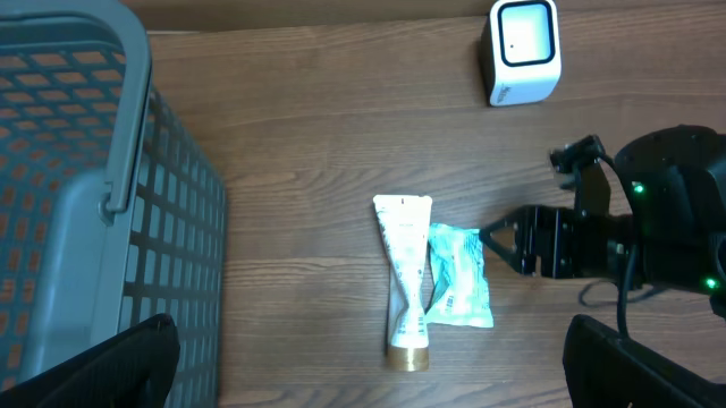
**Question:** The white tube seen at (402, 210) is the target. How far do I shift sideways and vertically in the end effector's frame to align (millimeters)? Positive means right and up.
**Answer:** 47, -141

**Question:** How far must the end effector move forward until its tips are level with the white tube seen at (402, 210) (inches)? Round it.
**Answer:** 14

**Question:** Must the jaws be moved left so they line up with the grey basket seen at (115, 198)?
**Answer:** Yes.

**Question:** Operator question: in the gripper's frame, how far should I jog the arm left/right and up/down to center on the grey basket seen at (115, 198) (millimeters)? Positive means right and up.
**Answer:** -155, -24

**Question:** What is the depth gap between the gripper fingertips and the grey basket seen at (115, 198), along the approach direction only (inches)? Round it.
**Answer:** 5

